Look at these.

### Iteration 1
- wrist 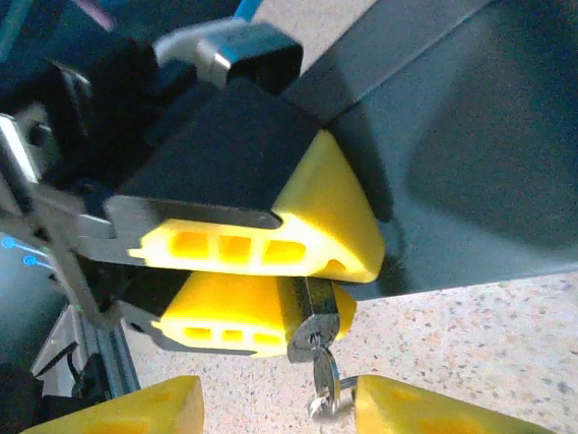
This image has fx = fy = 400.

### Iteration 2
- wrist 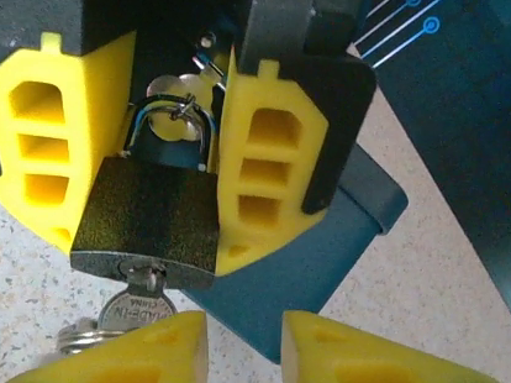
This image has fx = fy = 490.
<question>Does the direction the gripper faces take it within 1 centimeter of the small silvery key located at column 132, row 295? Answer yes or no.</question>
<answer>no</answer>
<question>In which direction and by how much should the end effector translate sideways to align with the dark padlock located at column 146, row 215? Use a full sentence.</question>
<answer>Lining my fingers up with the dark padlock located at column 146, row 215 takes a sideways move of 2 centimeters left.</answer>
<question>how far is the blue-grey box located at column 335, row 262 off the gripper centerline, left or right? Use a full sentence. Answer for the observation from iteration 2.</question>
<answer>Relative to the jaws, the side-to-side position of the blue-grey box located at column 335, row 262 is 3 centimeters right.</answer>
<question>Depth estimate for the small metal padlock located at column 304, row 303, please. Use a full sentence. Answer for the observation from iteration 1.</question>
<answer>The distance between the lens and the small metal padlock located at column 304, row 303 is 11 centimeters.</answer>
